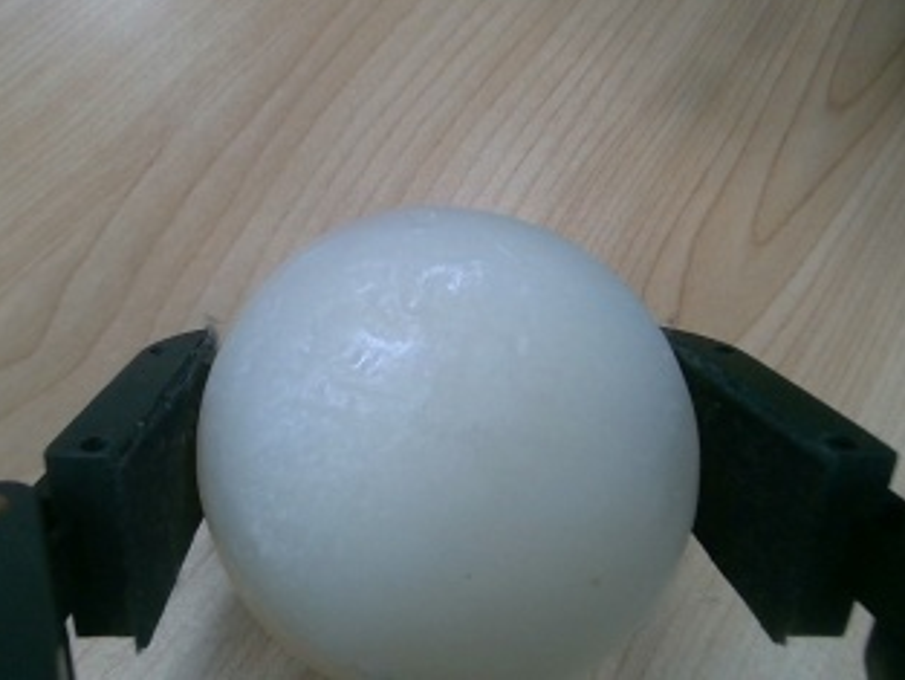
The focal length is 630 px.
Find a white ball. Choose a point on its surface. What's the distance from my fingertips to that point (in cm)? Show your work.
Where the fingertips would meet: pixel (424, 369), depth ≈ 11.2 cm
White ball: pixel (449, 444), depth ≈ 6.7 cm
Ahead = object depth - fingertip depth = 6.7 - 11.2 = -4.5 cm
Right of the fingertips ≈ -0.2 cm
Down from the fingertips ≈ 0.5 cm
Straight-line distance = sqrt(ahead^2 + right^2 + down^2) = sqrt((-4.5)^2 + (-0.2)^2 + 0.5^2) = 4.5 cm
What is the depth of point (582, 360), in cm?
7.3
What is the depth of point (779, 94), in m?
0.159
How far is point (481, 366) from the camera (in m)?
0.070
